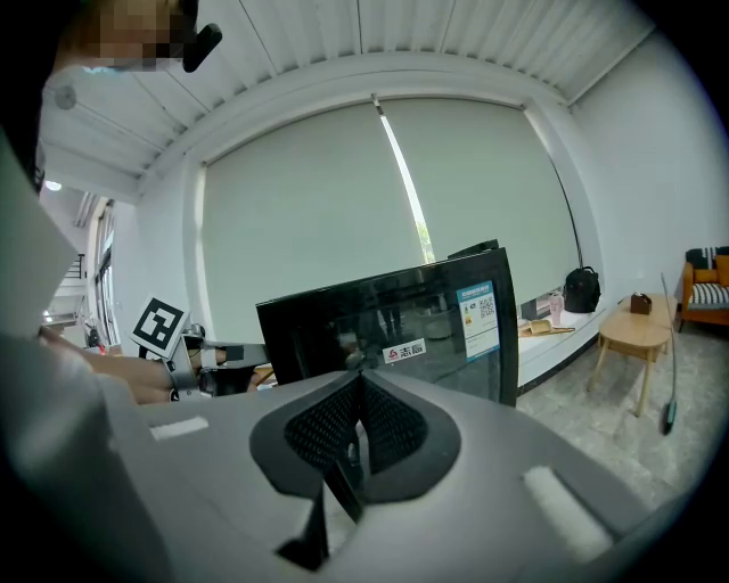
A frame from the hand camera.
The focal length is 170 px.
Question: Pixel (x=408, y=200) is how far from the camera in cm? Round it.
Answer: 112 cm

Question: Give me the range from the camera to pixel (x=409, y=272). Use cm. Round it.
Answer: 23 cm

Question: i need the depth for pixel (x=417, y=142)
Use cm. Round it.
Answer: 110 cm

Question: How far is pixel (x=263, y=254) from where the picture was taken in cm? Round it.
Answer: 119 cm

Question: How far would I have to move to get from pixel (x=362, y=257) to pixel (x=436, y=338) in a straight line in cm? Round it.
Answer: 95 cm

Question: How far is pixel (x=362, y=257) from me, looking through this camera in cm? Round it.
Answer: 114 cm

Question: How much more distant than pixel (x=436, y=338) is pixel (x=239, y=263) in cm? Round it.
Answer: 97 cm

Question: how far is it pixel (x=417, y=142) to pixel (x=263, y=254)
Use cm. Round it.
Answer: 150 cm

